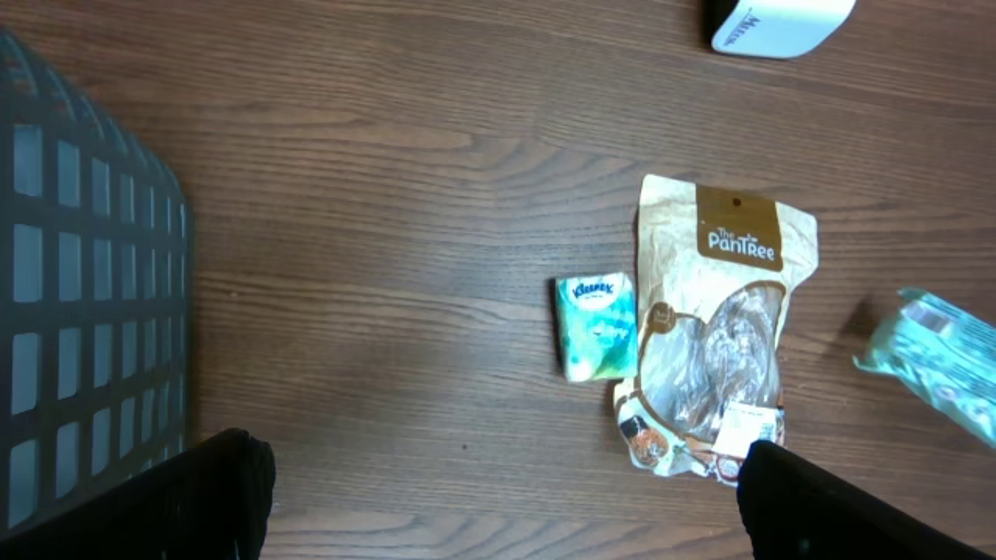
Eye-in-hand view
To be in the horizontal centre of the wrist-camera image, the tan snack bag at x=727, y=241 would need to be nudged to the left.
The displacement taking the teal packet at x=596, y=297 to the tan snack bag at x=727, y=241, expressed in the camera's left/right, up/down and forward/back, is 0.10 m right, 0.04 m up and 0.02 m forward.
